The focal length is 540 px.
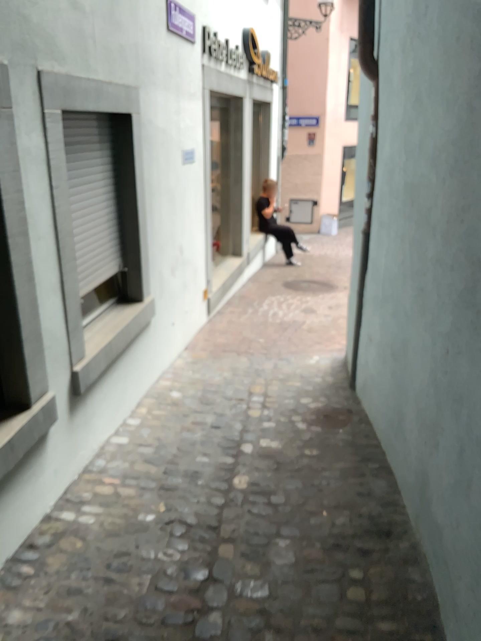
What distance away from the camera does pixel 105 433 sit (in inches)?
121

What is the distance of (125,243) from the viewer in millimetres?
3424

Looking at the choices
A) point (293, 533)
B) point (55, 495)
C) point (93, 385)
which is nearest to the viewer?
point (293, 533)

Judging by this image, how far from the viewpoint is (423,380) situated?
2.18 metres

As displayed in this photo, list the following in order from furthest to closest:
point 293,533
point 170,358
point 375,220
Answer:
point 170,358, point 375,220, point 293,533

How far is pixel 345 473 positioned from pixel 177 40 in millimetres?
3379

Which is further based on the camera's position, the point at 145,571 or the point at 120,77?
the point at 120,77

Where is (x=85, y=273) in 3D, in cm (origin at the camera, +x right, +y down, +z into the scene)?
(-83, -22, 289)

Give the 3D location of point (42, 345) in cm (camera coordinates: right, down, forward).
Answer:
(-84, 14, 229)

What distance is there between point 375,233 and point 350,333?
2.80 feet

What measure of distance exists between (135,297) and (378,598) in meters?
2.29

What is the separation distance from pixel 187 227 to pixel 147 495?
2.69 metres

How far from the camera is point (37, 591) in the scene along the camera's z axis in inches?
77.9

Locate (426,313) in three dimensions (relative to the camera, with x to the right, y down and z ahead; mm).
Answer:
(750, -2, 2162)

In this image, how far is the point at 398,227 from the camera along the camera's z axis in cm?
257

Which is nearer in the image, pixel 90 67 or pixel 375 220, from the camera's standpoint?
pixel 90 67

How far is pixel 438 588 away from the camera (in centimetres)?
187

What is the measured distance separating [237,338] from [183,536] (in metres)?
2.71

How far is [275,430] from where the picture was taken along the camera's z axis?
10.6 feet

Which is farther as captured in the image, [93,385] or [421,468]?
[93,385]

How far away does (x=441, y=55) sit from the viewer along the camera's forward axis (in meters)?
1.90

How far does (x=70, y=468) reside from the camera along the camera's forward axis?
2650 mm

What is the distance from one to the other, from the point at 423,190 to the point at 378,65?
1.08m
